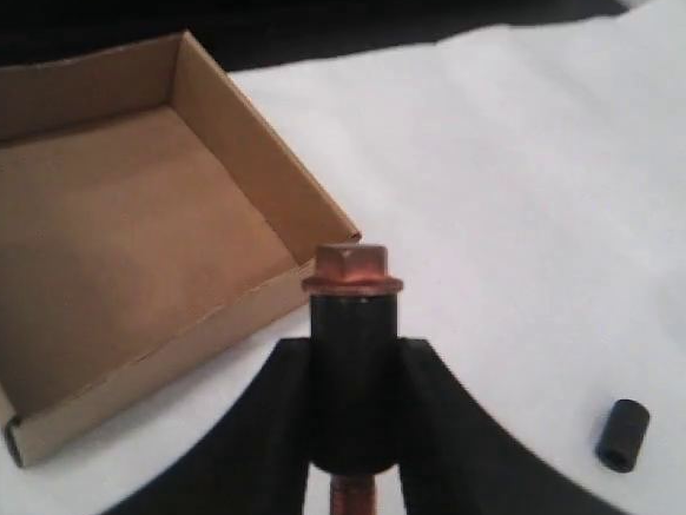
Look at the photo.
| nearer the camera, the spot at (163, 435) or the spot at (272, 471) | the spot at (272, 471) |
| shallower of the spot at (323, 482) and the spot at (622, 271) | the spot at (323, 482) |
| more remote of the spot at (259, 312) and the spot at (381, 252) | the spot at (259, 312) |
